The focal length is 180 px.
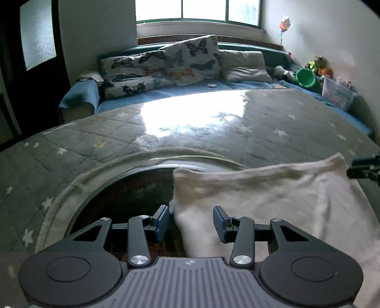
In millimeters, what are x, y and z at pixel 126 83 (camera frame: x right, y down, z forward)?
(-524, -685, 1269)

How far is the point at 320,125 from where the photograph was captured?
33.6 cm

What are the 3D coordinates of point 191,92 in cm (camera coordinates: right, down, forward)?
(0.7, -58.6, 130.2)

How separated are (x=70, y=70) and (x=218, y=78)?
5.009 feet

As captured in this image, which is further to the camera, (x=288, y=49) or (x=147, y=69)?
(x=288, y=49)

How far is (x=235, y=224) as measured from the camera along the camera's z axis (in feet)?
0.340

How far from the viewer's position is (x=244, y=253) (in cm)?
6.6

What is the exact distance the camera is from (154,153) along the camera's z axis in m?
0.255

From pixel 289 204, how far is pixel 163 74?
5.082 ft

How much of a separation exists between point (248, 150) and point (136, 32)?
5.875 feet

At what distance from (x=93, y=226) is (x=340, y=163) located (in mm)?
338

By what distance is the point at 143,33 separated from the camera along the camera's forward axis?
1739 mm

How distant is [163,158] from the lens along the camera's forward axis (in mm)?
247

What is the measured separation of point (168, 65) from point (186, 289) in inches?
65.93

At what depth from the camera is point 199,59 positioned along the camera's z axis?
1.461 meters

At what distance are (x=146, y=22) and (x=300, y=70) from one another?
6.761ft

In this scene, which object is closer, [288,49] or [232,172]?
[232,172]

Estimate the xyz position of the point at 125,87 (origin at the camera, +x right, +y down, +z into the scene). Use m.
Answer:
(-0.529, -0.639, 1.256)

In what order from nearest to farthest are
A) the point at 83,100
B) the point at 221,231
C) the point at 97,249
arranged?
the point at 97,249 → the point at 221,231 → the point at 83,100

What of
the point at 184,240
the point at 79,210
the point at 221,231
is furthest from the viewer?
the point at 79,210

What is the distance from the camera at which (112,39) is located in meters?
1.269

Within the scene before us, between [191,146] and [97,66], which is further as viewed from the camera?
[97,66]

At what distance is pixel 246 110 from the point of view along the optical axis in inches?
14.18
